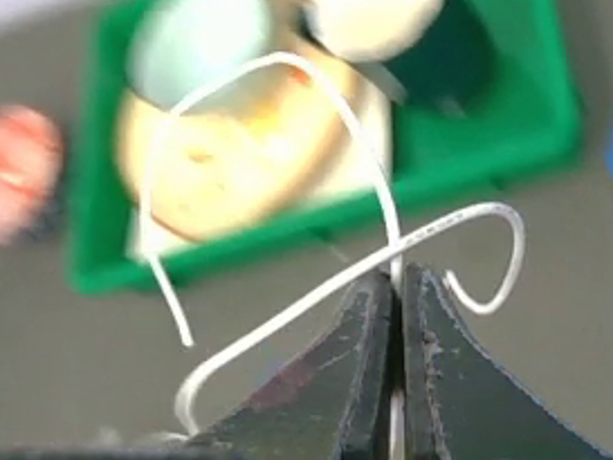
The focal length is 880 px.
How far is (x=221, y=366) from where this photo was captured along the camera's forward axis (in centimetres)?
62.3

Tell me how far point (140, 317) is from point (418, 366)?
1.961 feet

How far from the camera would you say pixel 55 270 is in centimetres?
75.2

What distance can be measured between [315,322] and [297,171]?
3.95 inches

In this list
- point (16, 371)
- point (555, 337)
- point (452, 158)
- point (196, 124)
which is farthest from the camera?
point (16, 371)

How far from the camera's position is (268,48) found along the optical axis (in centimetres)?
59.5

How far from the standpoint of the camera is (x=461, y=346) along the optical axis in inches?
4.17

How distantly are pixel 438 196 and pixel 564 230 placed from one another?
0.078 metres

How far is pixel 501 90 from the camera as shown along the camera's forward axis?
56.4 cm

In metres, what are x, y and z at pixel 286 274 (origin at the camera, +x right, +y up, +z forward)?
(-0.012, -0.030, 0.618)

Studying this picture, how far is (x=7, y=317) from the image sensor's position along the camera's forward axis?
76.4 cm

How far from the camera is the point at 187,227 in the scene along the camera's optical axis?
636mm

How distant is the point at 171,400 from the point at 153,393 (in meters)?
0.018

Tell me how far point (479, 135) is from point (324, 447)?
50.5 centimetres

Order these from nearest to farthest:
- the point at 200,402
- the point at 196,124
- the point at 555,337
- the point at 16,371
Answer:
1. the point at 555,337
2. the point at 200,402
3. the point at 196,124
4. the point at 16,371

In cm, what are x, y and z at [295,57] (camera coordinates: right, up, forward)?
(-0.7, 12.1, 61.3)

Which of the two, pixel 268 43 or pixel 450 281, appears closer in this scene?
pixel 450 281

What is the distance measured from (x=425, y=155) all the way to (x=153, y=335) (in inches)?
9.53

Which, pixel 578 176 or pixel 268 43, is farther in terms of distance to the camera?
pixel 268 43

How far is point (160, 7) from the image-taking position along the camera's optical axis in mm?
715

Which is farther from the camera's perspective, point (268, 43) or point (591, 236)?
point (268, 43)

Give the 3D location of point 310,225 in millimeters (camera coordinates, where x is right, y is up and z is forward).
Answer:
(4, 3, 547)

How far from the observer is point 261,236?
56.0 cm
